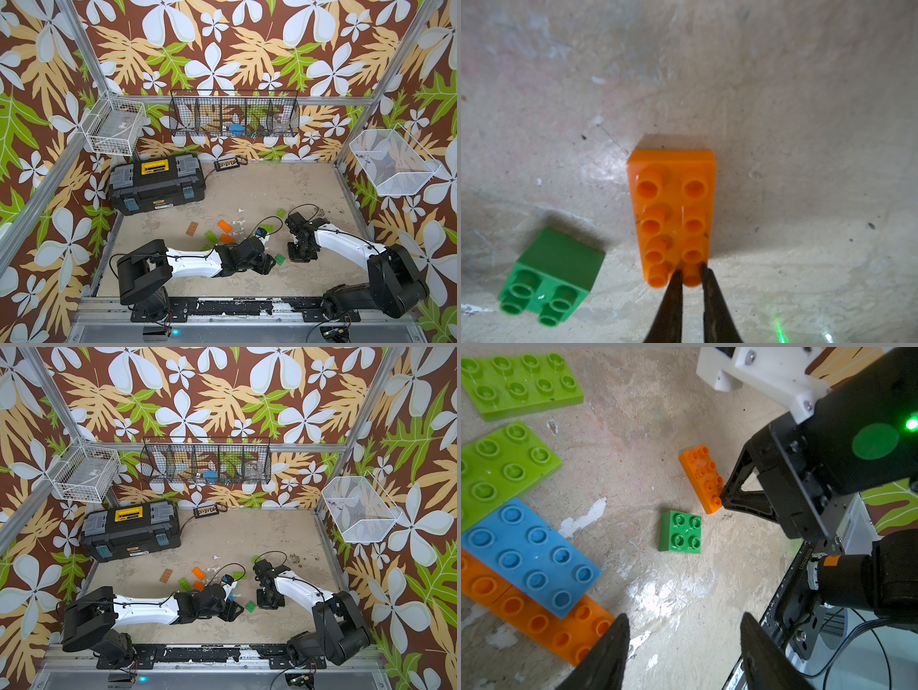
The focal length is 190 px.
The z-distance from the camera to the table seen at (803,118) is 2.8 inches.
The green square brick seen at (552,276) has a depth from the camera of 3.3 inches.
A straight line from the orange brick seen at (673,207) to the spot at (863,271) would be 4.8 inches long.
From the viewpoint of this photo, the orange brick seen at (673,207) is 3.0 inches away.
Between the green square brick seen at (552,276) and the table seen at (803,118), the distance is 4.6 inches.
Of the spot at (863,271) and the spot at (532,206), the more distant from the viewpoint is the spot at (863,271).
